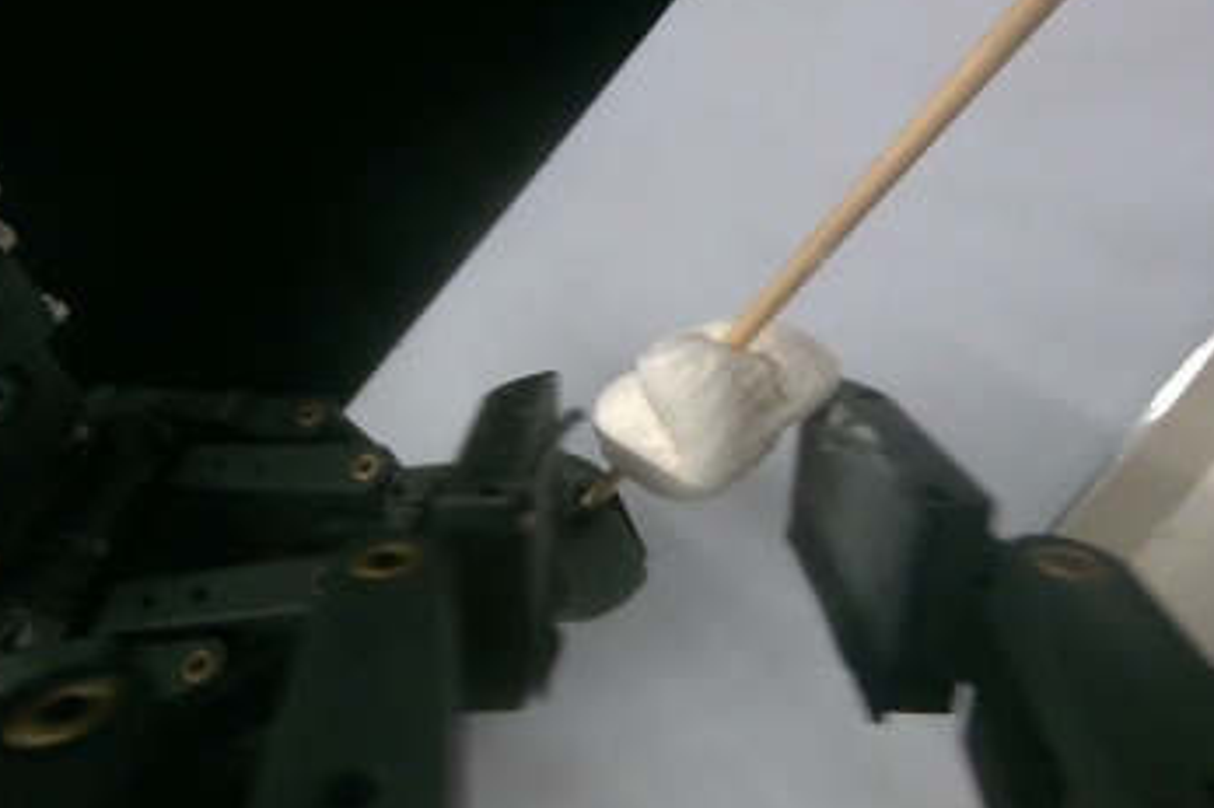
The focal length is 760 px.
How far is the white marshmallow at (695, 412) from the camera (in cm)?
9.2
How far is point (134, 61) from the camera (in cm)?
64.1
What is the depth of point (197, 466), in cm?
15.1
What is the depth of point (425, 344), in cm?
40.8
